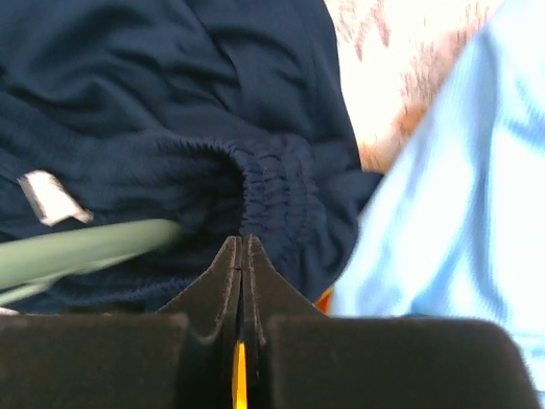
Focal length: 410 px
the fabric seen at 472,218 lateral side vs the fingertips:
right
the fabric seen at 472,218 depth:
0.190 m
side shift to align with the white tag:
0.116 m to the left
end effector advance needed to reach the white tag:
0.072 m
